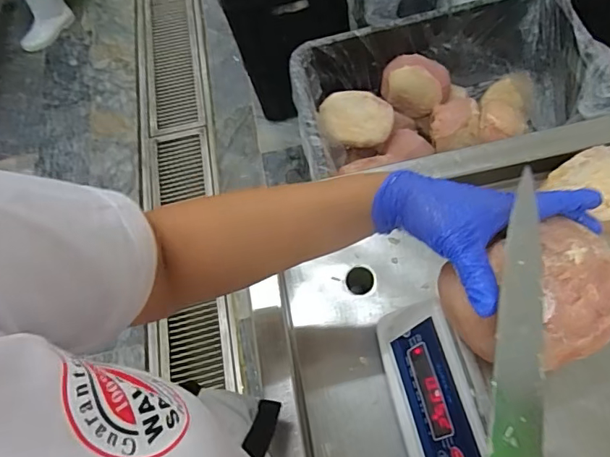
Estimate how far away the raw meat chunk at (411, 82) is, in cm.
96.4
